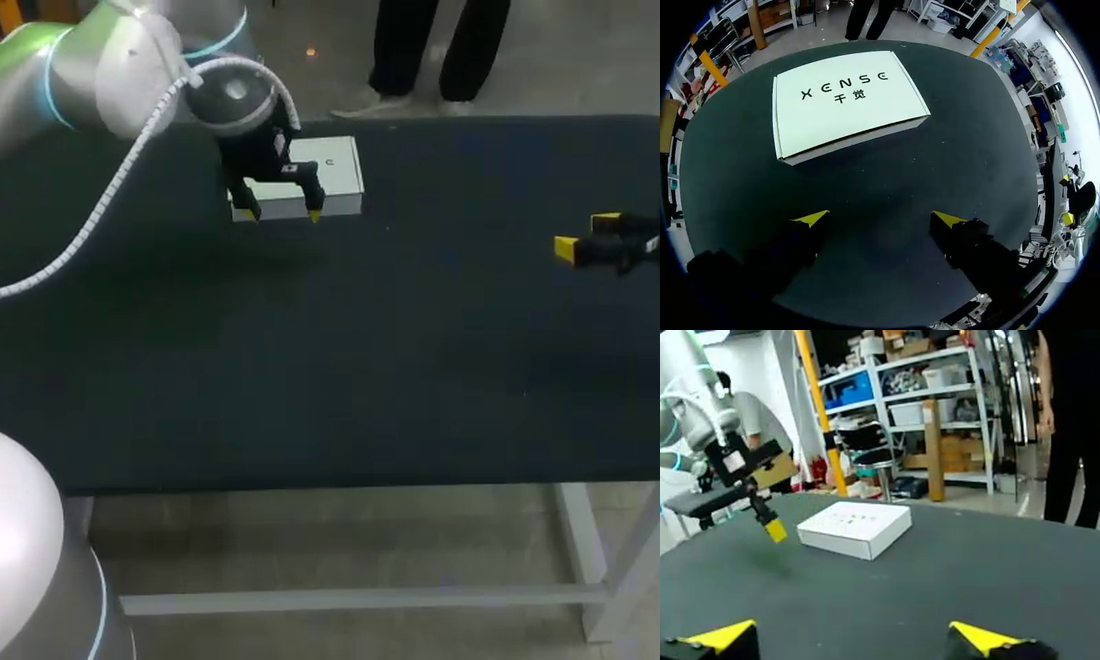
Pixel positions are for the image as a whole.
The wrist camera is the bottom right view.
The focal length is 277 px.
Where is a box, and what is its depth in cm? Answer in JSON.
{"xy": [855, 526], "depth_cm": 53.0}
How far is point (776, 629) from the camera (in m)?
0.366
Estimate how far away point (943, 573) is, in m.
0.397
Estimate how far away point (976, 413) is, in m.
2.266
